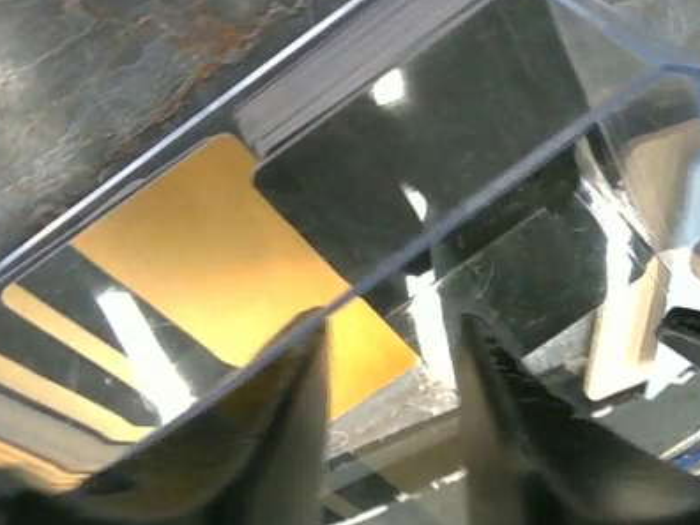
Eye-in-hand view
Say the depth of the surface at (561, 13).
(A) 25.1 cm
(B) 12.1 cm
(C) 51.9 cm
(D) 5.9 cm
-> B
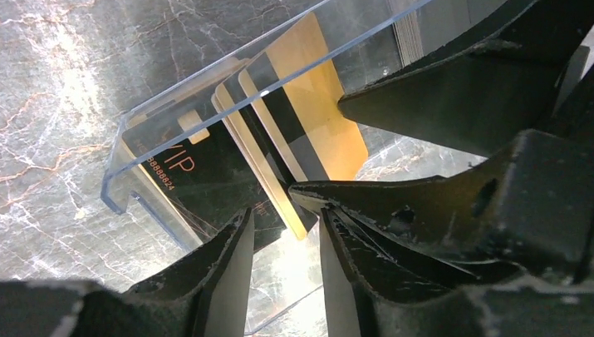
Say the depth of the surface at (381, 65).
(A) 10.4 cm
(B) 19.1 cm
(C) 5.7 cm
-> B
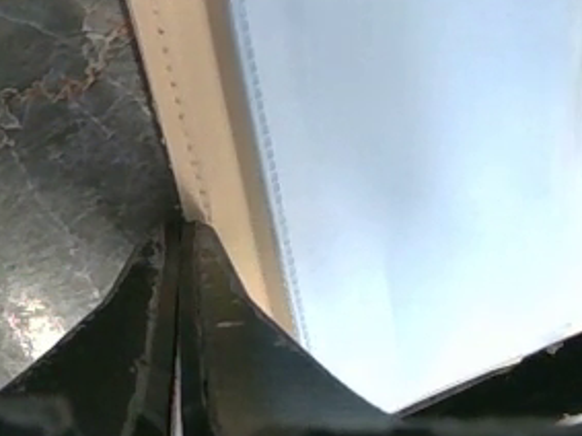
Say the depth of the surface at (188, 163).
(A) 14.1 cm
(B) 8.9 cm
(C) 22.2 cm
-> A
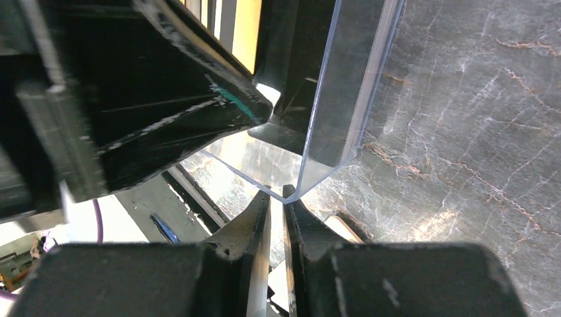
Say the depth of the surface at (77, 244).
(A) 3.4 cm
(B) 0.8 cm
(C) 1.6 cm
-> A
